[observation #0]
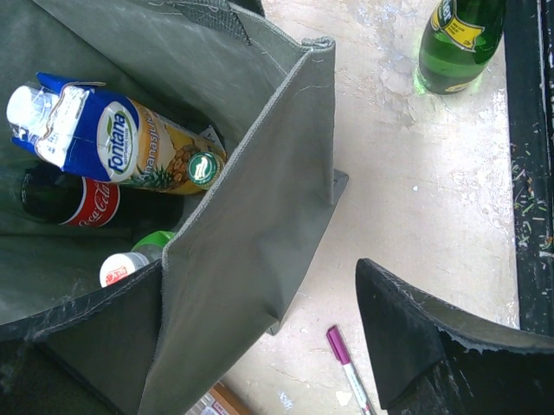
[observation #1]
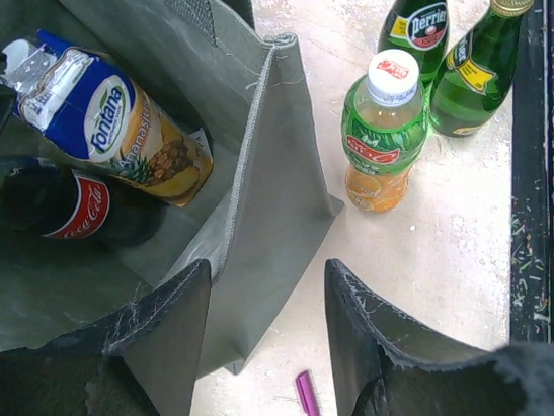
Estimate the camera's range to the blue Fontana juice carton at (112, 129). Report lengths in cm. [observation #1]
30.1
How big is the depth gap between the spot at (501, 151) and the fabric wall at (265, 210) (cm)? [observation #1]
15.7
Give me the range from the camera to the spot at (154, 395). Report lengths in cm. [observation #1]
8.4
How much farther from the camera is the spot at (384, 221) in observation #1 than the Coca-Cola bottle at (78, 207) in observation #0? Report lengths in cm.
11.9
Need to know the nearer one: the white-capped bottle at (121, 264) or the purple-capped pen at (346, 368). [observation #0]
white-capped bottle
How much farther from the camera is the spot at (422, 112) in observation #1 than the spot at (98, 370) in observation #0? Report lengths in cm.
16.7
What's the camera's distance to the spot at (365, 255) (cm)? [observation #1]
41.8
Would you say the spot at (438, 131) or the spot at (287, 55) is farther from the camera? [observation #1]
spot at (438, 131)
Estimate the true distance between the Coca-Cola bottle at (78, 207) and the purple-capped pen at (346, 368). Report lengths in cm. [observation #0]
32.5
